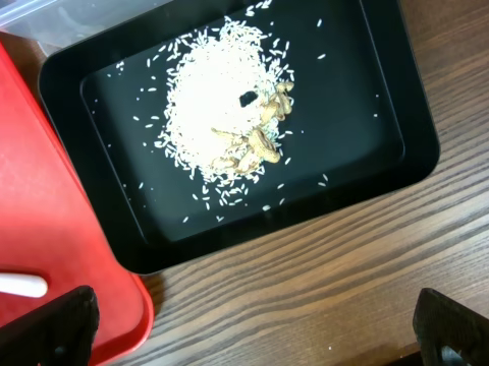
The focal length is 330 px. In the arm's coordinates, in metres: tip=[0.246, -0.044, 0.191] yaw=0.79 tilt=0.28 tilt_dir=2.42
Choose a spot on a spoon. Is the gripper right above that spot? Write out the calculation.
Spoon: pixel (24, 285)
Going straight down, the gripper lands at: (260, 188)
Error right in the picture ≈ -0.225 m
Error up in the picture ≈ -0.097 m
Picture right, in the arm's axes = (cos(yaw), sin(yaw)) = (cos(0.79), sin(0.79)) = (0.704, 0.710)
Picture up, in the arm's axes = (-sin(yaw), cos(yaw)) = (-0.710, 0.704)
Move = error right × picture right + error up × picture up = -0.225 × (0.704, 0.710) + (-0.097) × (-0.710, 0.704) = (-0.090, -0.228) m
New position = tip + move = (0.246, -0.044) + (-0.090, -0.228) = (0.156, -0.272) m
Distance to move = √((-0.090)² + (-0.228)²) = 0.245 m
Lined up (within 0.02 m)? 0.245 ≥ 0.02, so no
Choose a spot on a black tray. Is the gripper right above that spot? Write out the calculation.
Black tray: pixel (364, 142)
Going straight down, the gripper lands at: (260, 188)
Error right in the picture ≈ 0.088 m
Error up in the picture ≈ 0.041 m
Picture right, in the arm's axes = (cos(yaw), sin(yaw)) = (cos(0.79), sin(0.79)) = (0.704, 0.710)
Picture up, in the arm's axes = (-sin(yaw), cos(yaw)) = (-0.710, 0.704)
Move = error right × picture right + error up × picture up = 0.088 × (0.704, 0.710) + 0.041 × (-0.710, 0.704) = (0.033, 0.091) m
New position = tip + move = (0.246, -0.044) + (0.033, 0.091) = (0.279, 0.047) m
Distance to move = √(0.033² + 0.091²) = 0.097 m
Lined up (within 0.02 m)? 0.097 ≥ 0.02, so no
